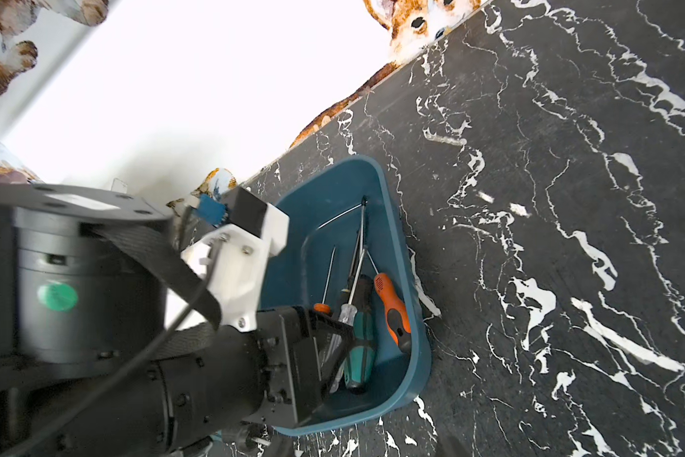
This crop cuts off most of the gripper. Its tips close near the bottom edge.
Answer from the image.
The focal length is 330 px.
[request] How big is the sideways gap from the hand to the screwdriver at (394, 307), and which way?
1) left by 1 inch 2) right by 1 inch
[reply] 2)
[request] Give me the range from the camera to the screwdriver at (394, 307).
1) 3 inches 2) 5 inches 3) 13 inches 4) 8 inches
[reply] 3)
